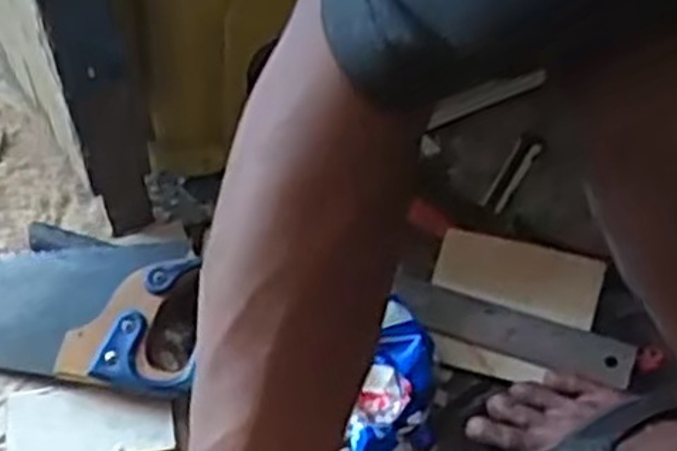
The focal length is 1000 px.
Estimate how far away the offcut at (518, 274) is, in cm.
75.4
